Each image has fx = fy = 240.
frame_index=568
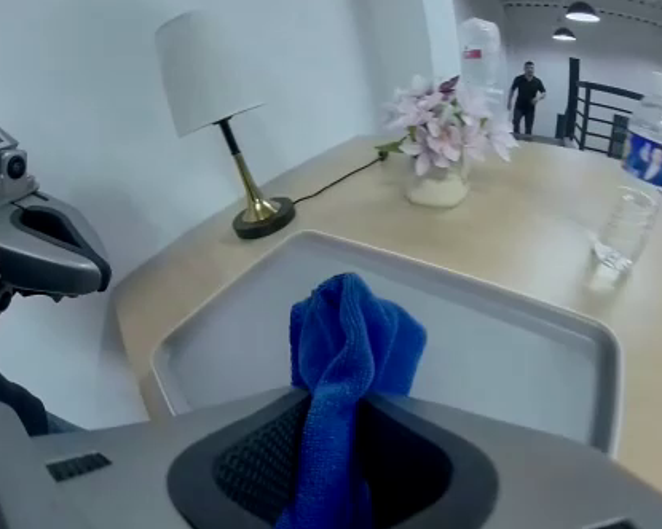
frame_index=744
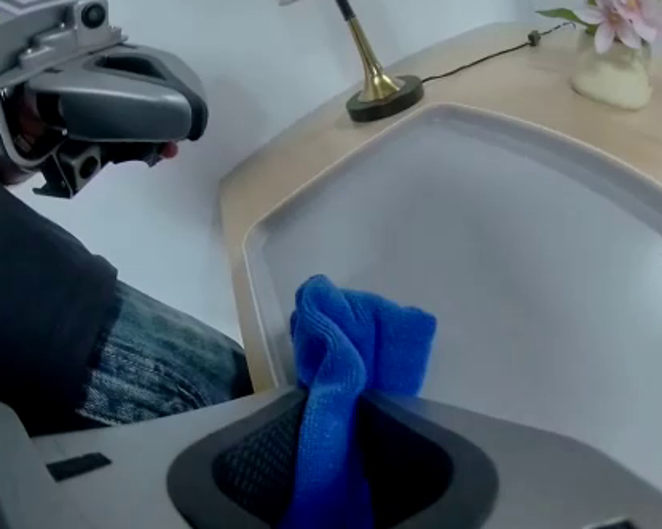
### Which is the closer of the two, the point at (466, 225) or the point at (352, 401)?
point at (352, 401)

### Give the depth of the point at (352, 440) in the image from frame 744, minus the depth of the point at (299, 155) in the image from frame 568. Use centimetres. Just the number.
-68.7

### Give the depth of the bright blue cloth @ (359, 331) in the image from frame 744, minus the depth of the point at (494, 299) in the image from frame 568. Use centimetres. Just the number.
-9.1

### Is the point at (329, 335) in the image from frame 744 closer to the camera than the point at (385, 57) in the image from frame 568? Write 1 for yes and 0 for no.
1

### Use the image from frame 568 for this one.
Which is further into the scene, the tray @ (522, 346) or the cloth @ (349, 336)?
tray

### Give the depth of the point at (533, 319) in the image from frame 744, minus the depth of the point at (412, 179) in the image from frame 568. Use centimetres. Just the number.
-27.7

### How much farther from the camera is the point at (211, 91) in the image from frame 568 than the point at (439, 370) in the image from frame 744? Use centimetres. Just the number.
16.8

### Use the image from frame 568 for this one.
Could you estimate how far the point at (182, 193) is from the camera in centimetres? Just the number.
54.2

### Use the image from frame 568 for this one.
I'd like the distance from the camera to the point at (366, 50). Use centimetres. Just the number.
84.8

